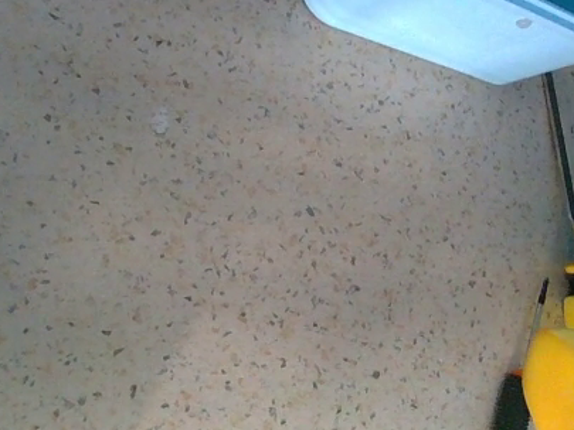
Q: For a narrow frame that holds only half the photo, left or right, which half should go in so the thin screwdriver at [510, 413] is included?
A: right
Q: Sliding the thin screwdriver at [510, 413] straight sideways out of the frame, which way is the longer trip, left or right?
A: left
